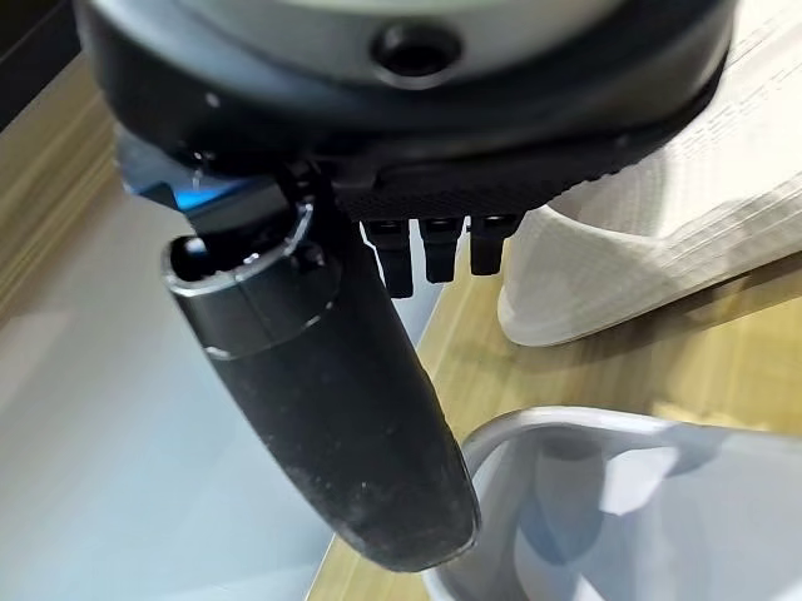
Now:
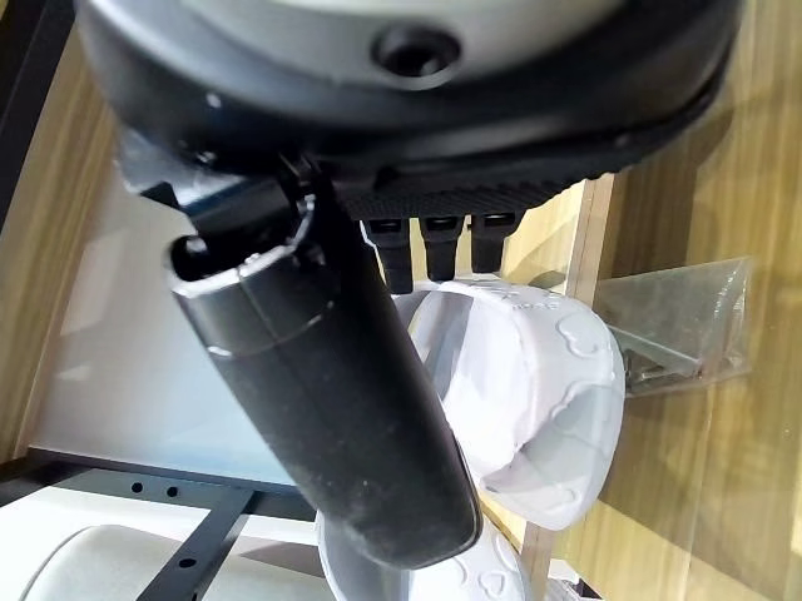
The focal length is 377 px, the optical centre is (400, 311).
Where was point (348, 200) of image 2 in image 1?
on the gripper
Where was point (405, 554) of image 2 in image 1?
on the gripper
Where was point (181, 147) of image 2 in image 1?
on the gripper
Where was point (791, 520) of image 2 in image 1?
out of view
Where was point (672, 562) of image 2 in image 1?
out of view
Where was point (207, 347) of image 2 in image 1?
on the gripper
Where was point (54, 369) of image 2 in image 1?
out of view
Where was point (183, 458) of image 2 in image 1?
out of view
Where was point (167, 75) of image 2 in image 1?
on the gripper
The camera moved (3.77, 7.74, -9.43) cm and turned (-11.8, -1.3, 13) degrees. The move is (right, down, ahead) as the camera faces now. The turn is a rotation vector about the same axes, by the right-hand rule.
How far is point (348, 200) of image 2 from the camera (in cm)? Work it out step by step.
Match in image 1: it moves with the camera, so can't triangulate
Depth by eye: about 6.2 cm
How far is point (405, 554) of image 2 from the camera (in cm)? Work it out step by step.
Match in image 1: it moves with the camera, so can't triangulate
Depth by eye: about 8.2 cm
